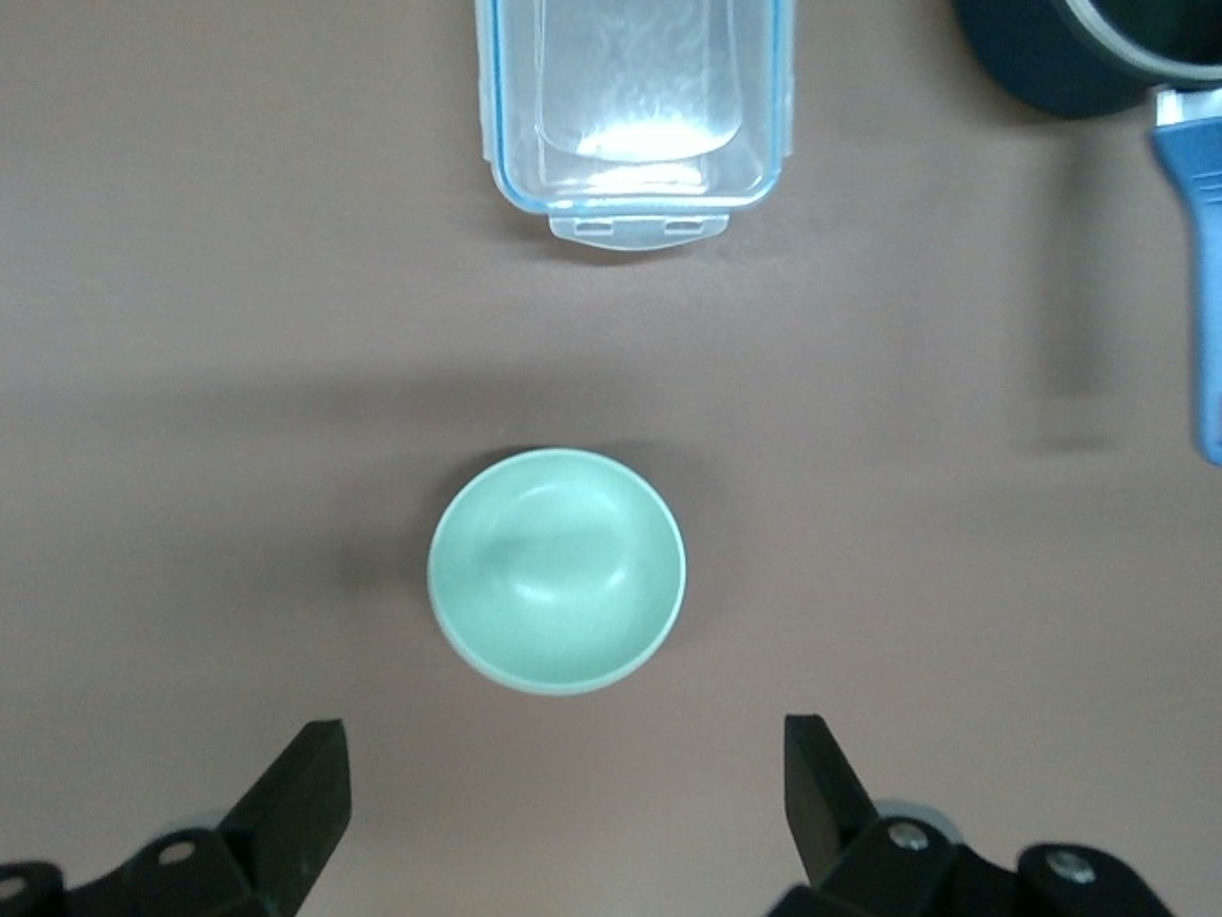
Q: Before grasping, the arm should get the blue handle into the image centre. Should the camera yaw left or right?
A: Right
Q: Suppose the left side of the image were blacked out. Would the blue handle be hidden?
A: No
